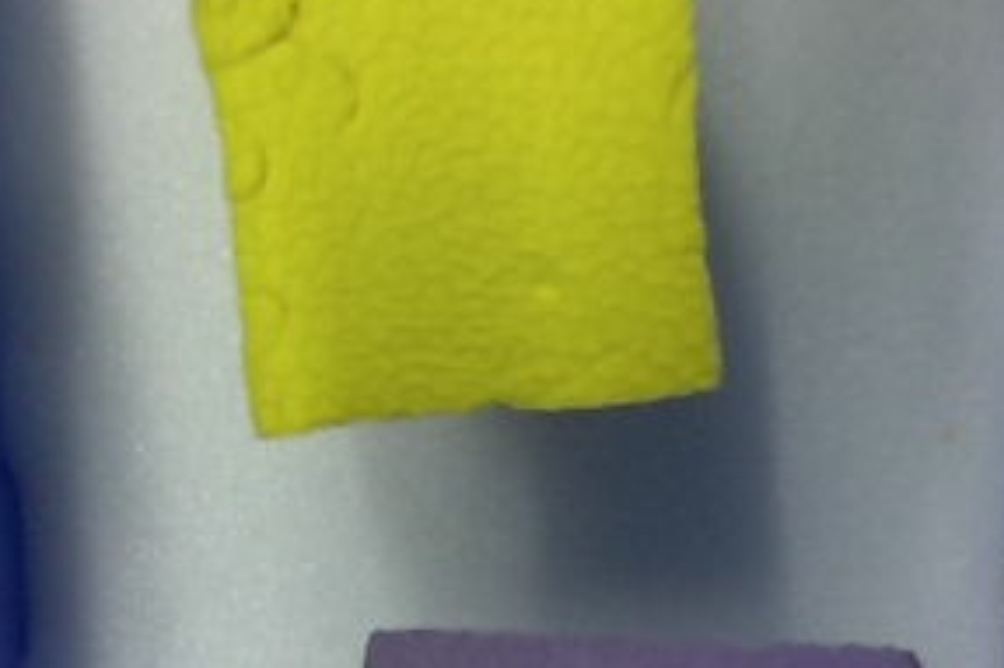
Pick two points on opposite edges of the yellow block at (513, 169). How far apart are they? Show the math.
Actual span ≈ 6.3 cm
Edges: (236, 211), (693, 142)
Apparent span = √((693 - 236)² + (211 - 142)²) = 462 px
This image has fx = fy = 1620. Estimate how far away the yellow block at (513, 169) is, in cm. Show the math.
Distance = focal length × actual span / apparent span = 1620 × 6.3 / 462 = 22.1 cm
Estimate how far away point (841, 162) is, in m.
0.246
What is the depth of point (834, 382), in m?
0.252
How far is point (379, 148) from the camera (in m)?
0.219
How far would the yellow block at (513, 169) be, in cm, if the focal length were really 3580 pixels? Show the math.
Distance = focal length × actual span / apparent span = 3580 × 6.3 / 462 = 48.8 cm
